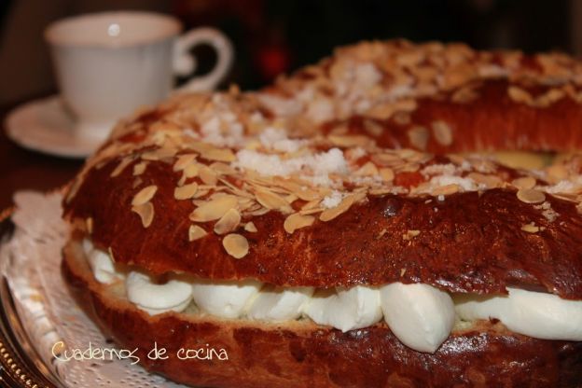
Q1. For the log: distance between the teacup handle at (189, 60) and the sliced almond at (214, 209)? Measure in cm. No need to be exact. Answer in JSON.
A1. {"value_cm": 29}

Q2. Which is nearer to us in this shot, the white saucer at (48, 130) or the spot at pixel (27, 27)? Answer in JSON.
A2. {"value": "white saucer at (48, 130)"}

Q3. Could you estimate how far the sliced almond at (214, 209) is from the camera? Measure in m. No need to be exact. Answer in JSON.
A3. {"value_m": 0.48}

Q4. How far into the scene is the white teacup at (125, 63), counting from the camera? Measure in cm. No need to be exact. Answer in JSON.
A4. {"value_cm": 70}

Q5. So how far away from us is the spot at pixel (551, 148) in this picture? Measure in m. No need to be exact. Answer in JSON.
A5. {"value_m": 0.58}

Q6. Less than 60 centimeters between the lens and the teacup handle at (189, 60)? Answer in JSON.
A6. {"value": false}

